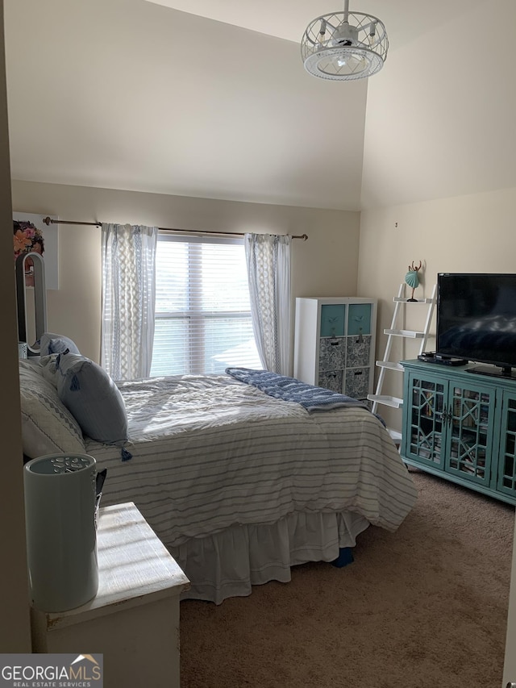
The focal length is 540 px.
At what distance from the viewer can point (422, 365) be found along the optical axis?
4141 mm

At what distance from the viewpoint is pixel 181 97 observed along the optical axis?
3773mm

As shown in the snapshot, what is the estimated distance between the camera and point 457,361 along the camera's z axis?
13.4 ft

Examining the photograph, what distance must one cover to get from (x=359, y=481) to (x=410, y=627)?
0.72m

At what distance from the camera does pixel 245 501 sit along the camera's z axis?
259cm

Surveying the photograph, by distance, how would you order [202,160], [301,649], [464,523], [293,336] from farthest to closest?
[293,336] > [202,160] > [464,523] > [301,649]

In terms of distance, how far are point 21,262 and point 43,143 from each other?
112 centimetres

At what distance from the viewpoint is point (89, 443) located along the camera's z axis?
7.66 feet

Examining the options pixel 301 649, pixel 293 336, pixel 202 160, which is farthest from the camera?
pixel 293 336

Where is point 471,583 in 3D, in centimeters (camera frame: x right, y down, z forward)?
(107, 120, 270)

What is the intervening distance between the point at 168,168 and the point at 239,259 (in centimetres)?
109

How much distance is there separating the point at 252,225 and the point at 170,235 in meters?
0.82

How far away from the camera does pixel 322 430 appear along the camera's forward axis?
2.83m

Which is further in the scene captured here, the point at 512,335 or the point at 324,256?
the point at 324,256

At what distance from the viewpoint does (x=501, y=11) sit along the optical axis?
305cm

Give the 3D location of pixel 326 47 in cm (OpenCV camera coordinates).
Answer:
(32, -138, 251)

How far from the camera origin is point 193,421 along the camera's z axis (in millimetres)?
2695

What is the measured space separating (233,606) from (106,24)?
3.24 m

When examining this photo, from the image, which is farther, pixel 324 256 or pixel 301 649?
pixel 324 256

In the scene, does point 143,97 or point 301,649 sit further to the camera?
point 143,97

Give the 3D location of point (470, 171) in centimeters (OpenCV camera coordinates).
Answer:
(164, -133, 417)

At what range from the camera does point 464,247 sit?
441 cm

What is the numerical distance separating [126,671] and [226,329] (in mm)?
3957
